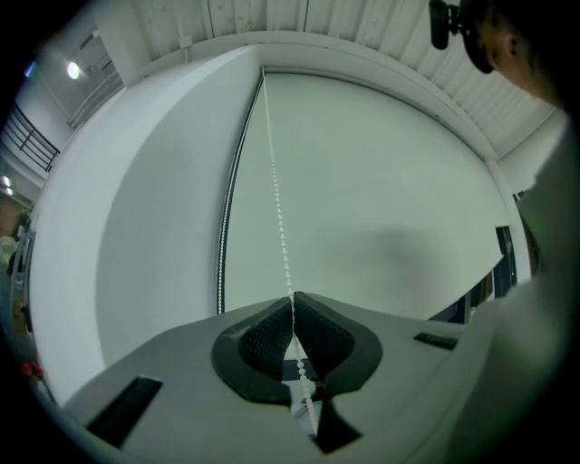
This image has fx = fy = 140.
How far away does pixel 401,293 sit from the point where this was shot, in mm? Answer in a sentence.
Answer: Seen from the camera, pixel 401,293 lies at a depth of 248 mm.
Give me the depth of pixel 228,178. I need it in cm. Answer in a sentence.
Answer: From the lens, pixel 228,178 is about 31.7 cm away.
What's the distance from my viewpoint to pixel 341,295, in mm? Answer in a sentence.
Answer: Pixel 341,295 is at a depth of 244 mm.
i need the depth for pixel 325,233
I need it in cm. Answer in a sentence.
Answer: The depth of pixel 325,233 is 28.0 cm.
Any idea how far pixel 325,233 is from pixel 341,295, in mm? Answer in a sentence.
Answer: The estimated distance from pixel 341,295 to pixel 325,233 is 130 mm.
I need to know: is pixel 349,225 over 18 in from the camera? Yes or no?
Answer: No
